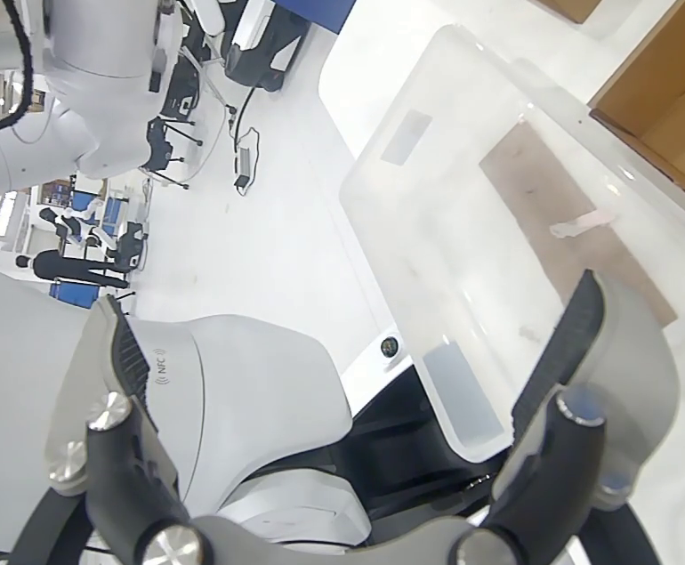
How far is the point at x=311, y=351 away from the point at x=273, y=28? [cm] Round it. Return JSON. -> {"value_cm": 225}
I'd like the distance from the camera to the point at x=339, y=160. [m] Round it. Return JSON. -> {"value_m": 1.88}
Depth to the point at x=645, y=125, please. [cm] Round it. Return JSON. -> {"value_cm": 30}
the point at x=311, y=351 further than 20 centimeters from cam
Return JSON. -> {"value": true}
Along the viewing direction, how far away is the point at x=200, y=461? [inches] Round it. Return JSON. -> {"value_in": 16}
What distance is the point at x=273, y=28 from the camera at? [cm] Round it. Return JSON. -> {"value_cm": 222}
